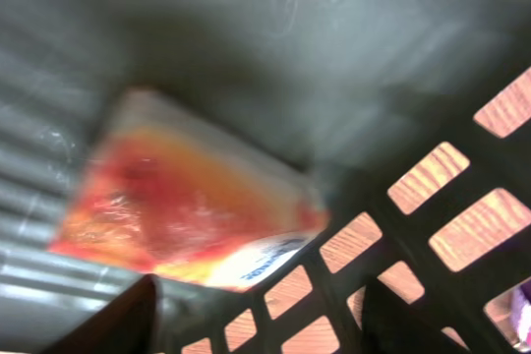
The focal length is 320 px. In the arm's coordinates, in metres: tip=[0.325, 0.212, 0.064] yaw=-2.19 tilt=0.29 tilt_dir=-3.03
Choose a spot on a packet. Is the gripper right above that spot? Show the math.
Packet: pixel (194, 211)
Where the gripper would land: (239, 237)
Error right in the picture ≈ -0.014 m
Error up in the picture ≈ 0.012 m
Picture right, in the arm's axes = (cos(yaw), sin(yaw)) = (cos(-2.19), sin(-2.19)) = (-0.580, -0.814)
Picture up, in the arm's axes = (-sin(yaw), cos(yaw)) = (0.814, -0.580)
Move = error right × picture right + error up × picture up = -0.014 × (-0.580, -0.814) + 0.012 × (0.814, -0.580) = (0.018, 0.004) m
Goal = tip + move = (0.325, 0.212) + (0.018, 0.004) = (0.343, 0.216) m
Length of the move = √(0.018² + 0.004²) = 0.018 m
Lined up (within 0.02 m)? 0.018 < 0.02, so yes
